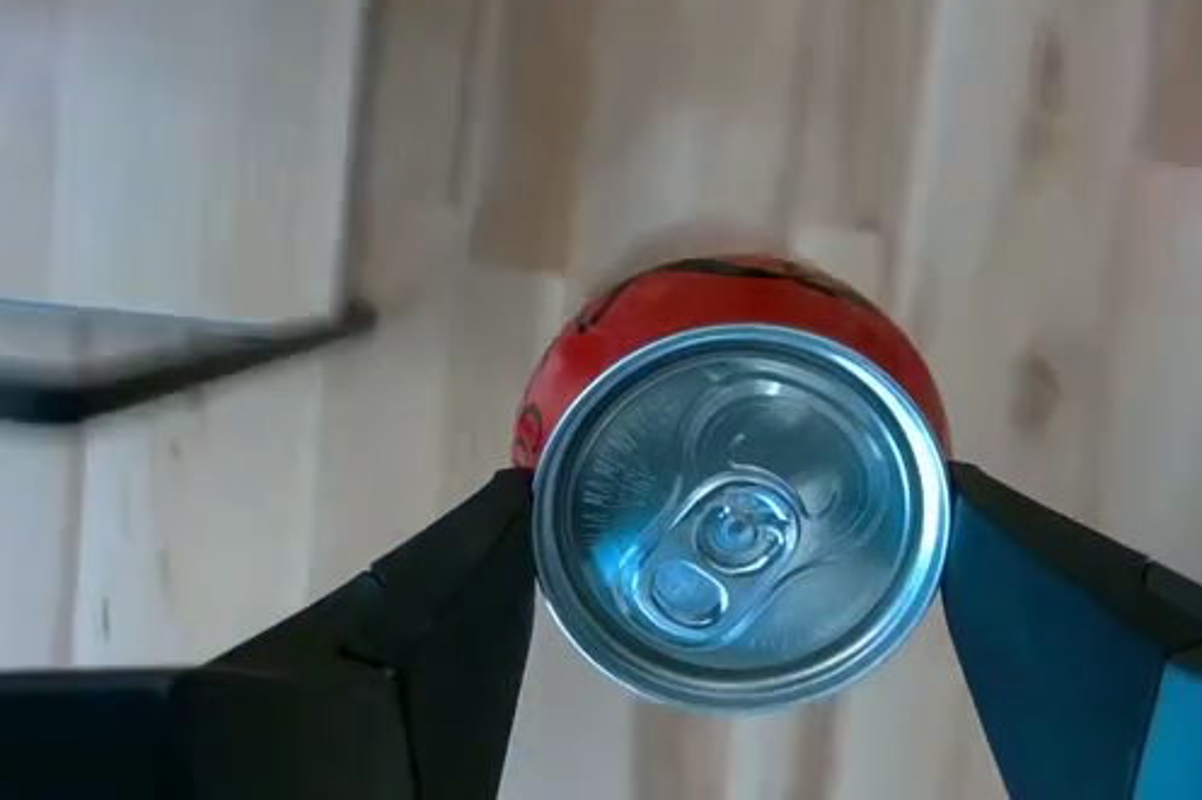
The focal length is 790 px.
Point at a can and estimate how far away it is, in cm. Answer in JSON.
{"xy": [731, 438], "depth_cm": 8.9}
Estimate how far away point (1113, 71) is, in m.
0.302
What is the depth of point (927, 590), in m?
0.092
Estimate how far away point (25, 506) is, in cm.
29.1
